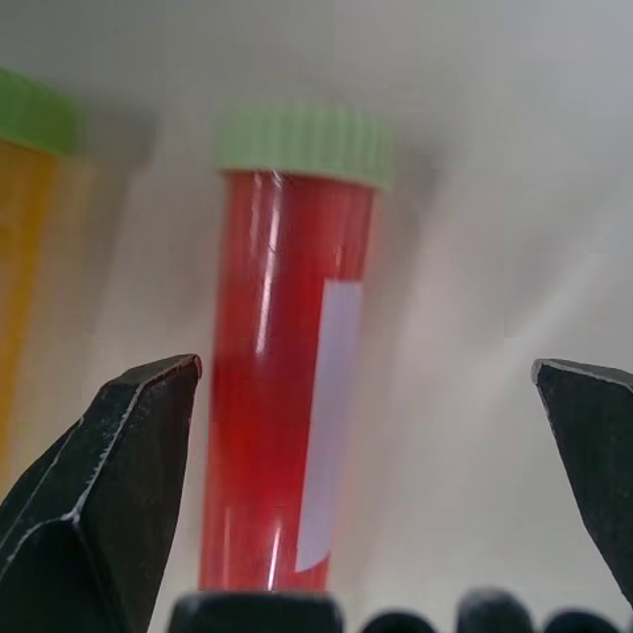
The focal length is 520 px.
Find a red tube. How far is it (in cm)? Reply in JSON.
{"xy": [296, 231], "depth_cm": 9.7}
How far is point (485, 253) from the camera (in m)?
0.118
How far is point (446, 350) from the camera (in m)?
0.121
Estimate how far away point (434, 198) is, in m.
0.115
